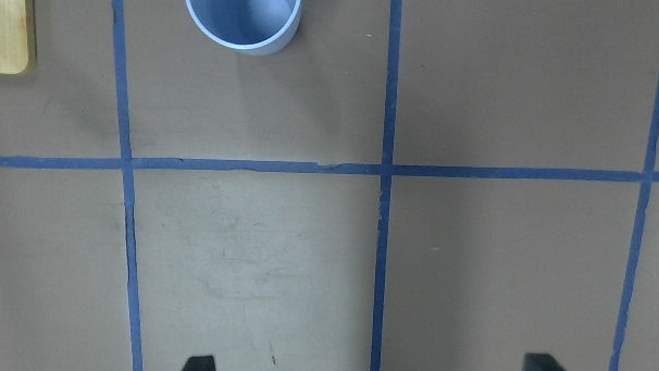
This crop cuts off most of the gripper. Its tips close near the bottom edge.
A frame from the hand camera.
How far forward along the approach axis does the cup sit relative to the gripper's fingertips? Use cm. Round it.
Around 32 centimeters.
Is the cup positioned to the left or right of the gripper in this frame?
Left.
